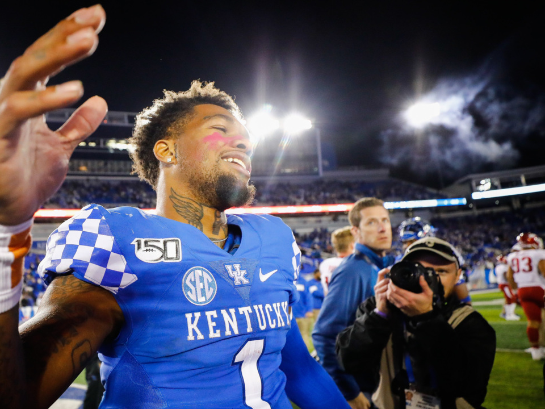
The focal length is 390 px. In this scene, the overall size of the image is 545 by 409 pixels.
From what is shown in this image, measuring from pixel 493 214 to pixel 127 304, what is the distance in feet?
124

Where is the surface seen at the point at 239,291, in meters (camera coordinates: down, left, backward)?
(0.34, 0.13, -1.49)

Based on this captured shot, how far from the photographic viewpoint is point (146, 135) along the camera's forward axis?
7.01 ft

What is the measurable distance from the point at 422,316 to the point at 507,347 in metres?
6.78

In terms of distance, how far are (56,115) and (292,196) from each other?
19541mm

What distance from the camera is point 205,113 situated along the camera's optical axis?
1.93 meters

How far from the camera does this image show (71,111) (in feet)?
98.1

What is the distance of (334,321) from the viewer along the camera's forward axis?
321 centimetres

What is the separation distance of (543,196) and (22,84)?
4124 centimetres

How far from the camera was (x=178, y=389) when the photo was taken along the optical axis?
1260mm

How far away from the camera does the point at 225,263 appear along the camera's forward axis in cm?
151

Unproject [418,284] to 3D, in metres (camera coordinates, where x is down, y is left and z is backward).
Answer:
(0.44, -0.79, -2.16)

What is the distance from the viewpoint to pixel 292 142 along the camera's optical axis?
3777cm

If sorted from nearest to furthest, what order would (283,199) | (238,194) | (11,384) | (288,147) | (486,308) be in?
(11,384) < (238,194) < (486,308) < (283,199) < (288,147)

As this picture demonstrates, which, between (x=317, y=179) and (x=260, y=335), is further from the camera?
(x=317, y=179)

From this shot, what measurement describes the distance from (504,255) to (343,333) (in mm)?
24976

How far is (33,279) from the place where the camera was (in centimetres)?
1904

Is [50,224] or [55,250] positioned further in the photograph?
[50,224]

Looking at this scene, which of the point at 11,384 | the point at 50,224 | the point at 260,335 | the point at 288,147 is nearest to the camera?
the point at 11,384

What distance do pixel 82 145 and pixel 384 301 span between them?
32887 mm

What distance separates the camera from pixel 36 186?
745 millimetres

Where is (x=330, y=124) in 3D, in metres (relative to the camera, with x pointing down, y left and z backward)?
(-7.87, -5.62, -38.48)

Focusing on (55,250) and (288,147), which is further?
(288,147)
